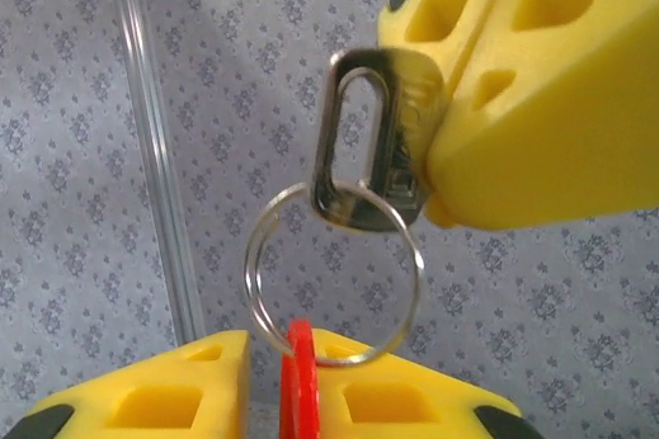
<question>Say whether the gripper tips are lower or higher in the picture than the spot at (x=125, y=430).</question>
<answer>higher</answer>
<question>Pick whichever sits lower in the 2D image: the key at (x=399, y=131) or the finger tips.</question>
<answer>the finger tips</answer>
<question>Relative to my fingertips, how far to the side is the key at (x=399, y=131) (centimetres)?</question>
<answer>right 1.7</answer>
